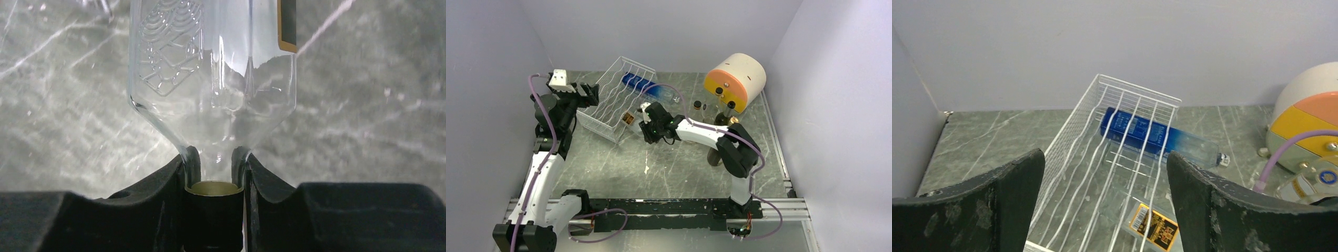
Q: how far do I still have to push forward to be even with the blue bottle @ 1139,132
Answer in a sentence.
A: Along the tool axis, the blue bottle @ 1139,132 sits beyond the tool tip by 24.2 centimetres.
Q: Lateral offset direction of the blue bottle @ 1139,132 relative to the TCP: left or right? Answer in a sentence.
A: To line up with the blue bottle @ 1139,132, the gripper must shift right.
